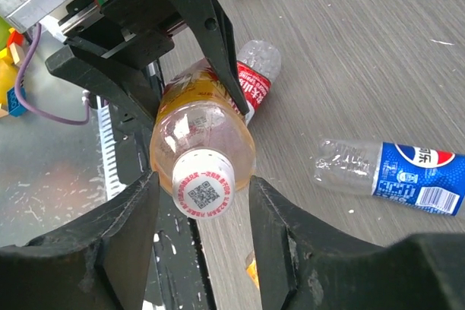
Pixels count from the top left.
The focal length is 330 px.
To grab the white cap near column 203, row 178 from the side while staying clear of the Pepsi bottle near column 444, row 182, approach from its right or left side, camera's view? -> Left
Which is nearer to bumping into the top border of the picture: the red label near column 254, row 83 or the white cap near column 203, row 178? -> The red label
To put a marker next to the Pepsi bottle near column 444, row 182 on the side nearest the white cap near column 203, row 178, should it go on the right or left of the Pepsi bottle near column 444, row 182 in the photo? -> Left
If the photo were read like a map with north at the top, which of the red label near column 254, row 83 or the white cap near column 203, row 178 would be further south? -> The white cap
Suppose someone stood far beyond both objects, looking straight back toward the camera. Which would be farther from them, the white cap near column 203, row 178 or the red label near column 254, row 83? -> The white cap
